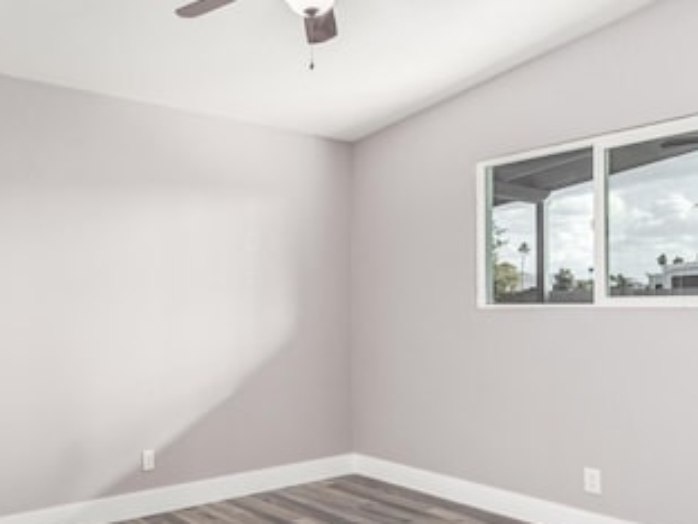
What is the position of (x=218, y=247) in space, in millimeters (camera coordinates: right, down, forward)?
(-904, -98, 4489)

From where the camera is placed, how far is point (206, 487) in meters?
4.27

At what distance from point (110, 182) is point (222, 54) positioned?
1.02m

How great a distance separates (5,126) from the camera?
3477 mm

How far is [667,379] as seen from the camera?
3.78m

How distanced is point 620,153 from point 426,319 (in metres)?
1.57

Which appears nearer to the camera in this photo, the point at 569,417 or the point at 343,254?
the point at 569,417

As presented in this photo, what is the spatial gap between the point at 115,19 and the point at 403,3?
1407 millimetres

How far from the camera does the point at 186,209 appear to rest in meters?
4.33

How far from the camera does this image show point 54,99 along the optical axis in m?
3.70

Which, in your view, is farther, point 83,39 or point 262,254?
point 262,254

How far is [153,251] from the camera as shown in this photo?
4111 mm

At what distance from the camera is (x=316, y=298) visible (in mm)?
5133

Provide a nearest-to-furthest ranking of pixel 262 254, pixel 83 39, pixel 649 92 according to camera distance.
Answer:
1. pixel 83 39
2. pixel 649 92
3. pixel 262 254

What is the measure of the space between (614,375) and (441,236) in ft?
4.62

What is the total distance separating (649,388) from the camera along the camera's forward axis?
3834mm

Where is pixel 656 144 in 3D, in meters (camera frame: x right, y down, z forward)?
(1.57, -0.61, 3.94)

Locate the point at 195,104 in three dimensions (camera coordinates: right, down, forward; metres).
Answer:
(-1.01, -1.02, 4.31)

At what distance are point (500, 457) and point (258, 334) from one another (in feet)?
5.75

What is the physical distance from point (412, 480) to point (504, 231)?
1.83m

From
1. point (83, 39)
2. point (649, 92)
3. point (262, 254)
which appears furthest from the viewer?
point (262, 254)

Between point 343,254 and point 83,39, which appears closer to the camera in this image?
point 83,39

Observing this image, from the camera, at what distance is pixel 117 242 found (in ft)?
12.9
